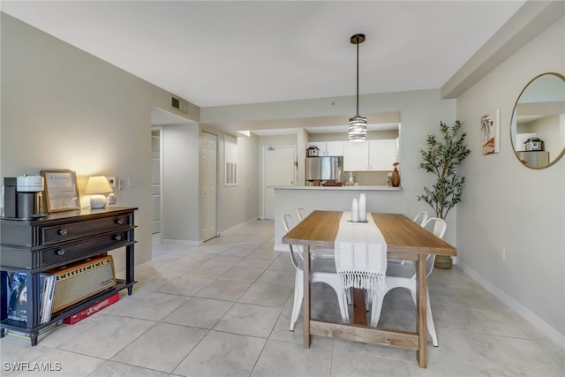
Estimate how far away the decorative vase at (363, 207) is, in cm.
249.2
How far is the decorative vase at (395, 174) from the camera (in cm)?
378.9
